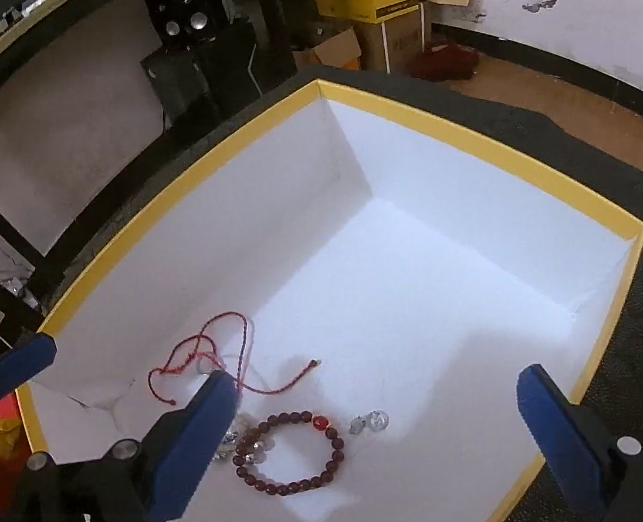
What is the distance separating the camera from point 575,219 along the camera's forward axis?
157mm

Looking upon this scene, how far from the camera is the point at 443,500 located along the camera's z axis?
0.563 ft

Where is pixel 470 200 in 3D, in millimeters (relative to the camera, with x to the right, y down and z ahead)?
(97, -41, 219)

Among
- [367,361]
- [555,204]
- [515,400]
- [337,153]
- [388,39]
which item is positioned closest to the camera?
[555,204]

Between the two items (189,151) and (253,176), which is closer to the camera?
(253,176)

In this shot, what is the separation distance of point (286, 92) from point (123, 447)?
47.8cm

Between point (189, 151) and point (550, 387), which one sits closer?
point (550, 387)

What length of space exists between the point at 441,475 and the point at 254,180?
239 millimetres

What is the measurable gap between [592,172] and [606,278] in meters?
0.19

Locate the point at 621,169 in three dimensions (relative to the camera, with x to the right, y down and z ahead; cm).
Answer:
(31.0, -10.2, 27.3)

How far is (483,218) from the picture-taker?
221 millimetres

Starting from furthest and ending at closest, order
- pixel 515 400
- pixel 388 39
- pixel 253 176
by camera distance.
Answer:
pixel 388 39, pixel 253 176, pixel 515 400

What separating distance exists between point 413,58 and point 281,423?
1391mm

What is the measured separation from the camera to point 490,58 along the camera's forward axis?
4.130ft

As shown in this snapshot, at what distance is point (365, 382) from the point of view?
0.743 feet

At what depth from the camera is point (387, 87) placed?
425mm

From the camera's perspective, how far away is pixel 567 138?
0.31 metres

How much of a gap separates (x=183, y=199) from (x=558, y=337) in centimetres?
27.2

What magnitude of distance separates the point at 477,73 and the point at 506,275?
4.317ft

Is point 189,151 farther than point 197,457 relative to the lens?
Yes

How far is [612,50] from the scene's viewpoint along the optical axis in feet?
2.74

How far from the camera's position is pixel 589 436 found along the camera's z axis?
0.06m

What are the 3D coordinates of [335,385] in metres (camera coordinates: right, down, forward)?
(0.008, 0.083, 0.230)
